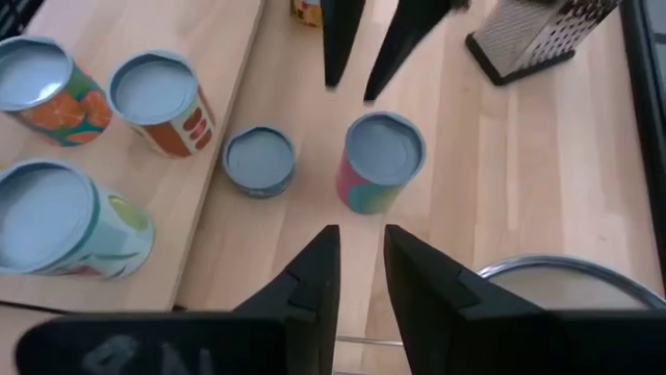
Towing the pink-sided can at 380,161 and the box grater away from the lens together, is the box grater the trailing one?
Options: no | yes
no
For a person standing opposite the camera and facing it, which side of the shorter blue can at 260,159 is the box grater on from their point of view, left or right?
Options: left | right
left
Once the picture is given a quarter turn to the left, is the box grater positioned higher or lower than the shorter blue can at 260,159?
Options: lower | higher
higher
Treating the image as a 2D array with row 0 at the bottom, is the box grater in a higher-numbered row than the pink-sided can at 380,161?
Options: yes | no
yes
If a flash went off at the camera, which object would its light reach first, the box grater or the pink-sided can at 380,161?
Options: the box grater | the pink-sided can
the pink-sided can
